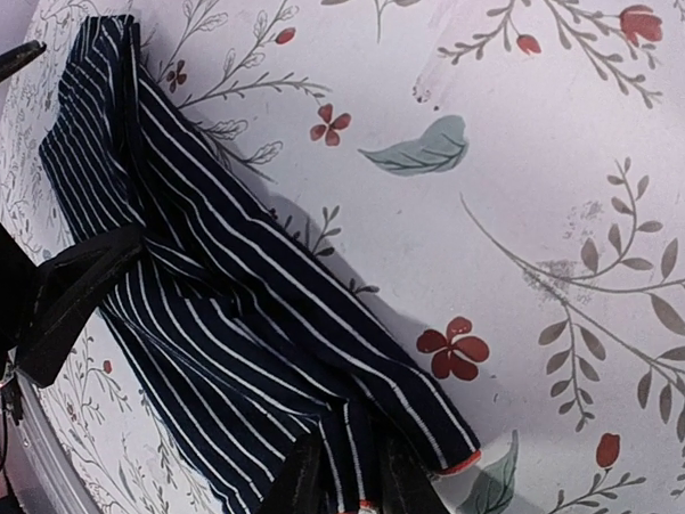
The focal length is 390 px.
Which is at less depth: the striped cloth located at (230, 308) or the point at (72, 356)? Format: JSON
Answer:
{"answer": "striped cloth located at (230, 308)"}
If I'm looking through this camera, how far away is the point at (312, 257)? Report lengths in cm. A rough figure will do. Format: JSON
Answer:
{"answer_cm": 11}
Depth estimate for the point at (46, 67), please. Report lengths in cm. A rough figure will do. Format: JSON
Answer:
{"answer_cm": 24}
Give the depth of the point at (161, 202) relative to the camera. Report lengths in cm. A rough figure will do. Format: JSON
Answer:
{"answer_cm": 13}
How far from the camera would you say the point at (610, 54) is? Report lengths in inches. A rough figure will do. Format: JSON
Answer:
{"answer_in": 3}
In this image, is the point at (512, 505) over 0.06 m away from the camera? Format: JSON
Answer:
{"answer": true}
